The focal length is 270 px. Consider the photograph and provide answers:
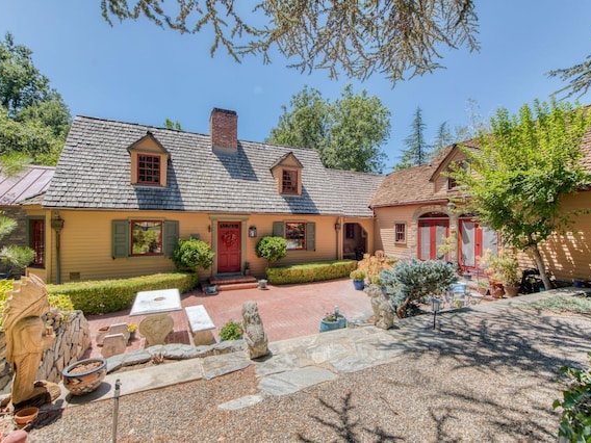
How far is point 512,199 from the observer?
751cm

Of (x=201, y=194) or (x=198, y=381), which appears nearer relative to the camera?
(x=198, y=381)

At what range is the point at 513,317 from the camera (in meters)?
5.78

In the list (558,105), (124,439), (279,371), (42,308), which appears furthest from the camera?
(558,105)

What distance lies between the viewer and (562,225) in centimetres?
835

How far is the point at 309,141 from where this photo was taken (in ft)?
97.1

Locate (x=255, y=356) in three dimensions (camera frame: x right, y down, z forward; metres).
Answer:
(-0.62, 2.13, 4.37)

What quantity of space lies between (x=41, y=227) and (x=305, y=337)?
1133 cm

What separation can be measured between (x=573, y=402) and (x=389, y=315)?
378cm

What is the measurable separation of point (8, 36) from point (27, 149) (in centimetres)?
1717

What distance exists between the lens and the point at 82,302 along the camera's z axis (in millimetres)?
8352

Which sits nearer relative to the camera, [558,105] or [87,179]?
[558,105]

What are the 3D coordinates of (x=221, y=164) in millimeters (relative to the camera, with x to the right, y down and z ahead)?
(-3661, -2819, 13774)

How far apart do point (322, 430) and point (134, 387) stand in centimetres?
250

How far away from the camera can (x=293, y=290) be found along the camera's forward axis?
11301mm

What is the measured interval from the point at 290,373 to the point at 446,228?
1110 centimetres

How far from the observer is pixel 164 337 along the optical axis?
6.19m

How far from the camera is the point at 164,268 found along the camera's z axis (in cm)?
1138

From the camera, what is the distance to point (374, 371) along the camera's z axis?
3871 mm

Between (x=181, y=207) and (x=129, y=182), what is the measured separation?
7.34ft

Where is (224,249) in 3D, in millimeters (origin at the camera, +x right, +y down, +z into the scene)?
(-3192, 1242, 12537)

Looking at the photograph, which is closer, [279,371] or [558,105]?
[279,371]

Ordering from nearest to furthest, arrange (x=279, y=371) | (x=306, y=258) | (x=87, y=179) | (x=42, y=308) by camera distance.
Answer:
(x=42, y=308) < (x=279, y=371) < (x=87, y=179) < (x=306, y=258)
